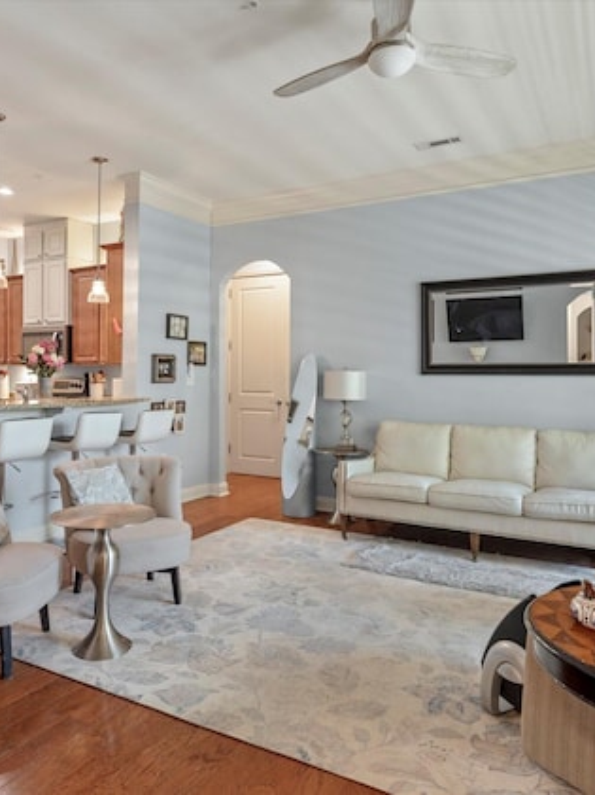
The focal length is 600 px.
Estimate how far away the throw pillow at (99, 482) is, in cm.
337.1
